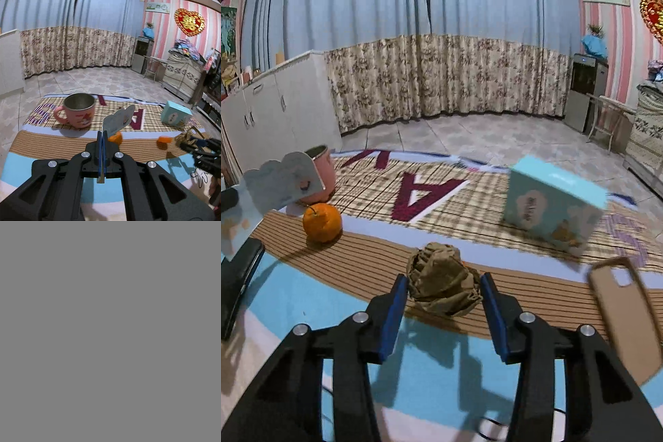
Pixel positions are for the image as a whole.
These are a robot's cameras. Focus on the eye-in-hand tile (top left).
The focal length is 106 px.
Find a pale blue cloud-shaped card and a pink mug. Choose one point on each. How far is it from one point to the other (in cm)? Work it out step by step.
Pale blue cloud-shaped card: at (119, 121), depth ≈ 15.5 cm
Pink mug: at (79, 111), depth ≈ 21.6 cm
Gap in the image plane ≈ 7.4 cm
Depth gap = 21.6 − 15.5 = 6.1 cm
Total distance = √(gap in the image plane² + depth gap²) = √(7.4² + 6.1²) = 9.6 cm
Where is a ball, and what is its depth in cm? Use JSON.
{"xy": [183, 138], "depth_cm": 17.6}
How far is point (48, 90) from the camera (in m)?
1.333
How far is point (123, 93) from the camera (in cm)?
152.0
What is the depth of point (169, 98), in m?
1.631
